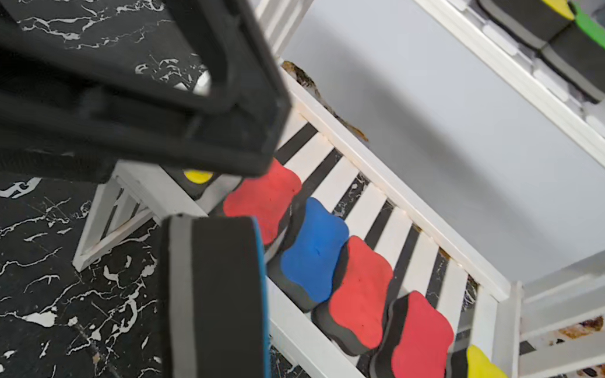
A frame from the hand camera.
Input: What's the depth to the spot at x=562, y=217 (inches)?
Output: Somewhere near 22.9 in.
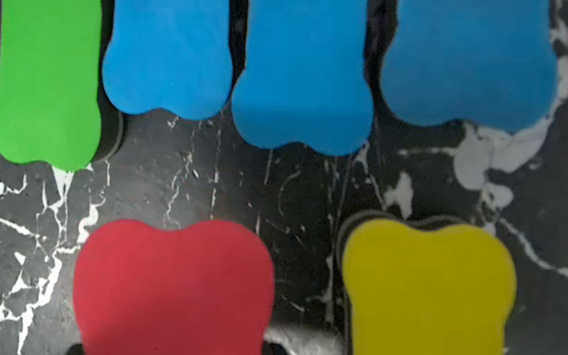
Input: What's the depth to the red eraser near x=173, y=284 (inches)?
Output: Somewhere near 3.4 in.
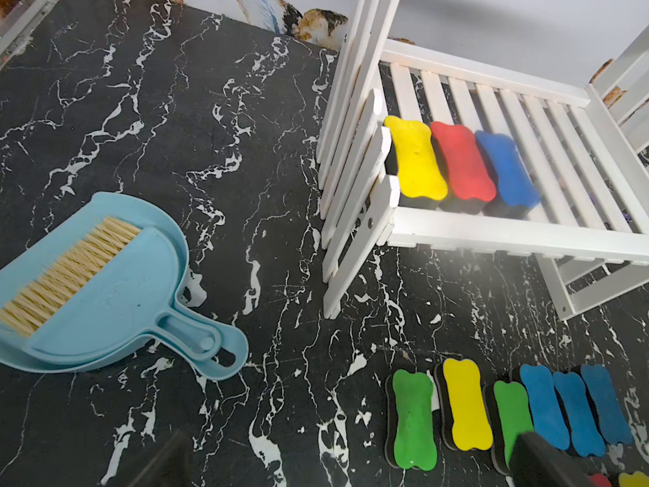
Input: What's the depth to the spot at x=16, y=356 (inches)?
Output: Somewhere near 9.8 in.
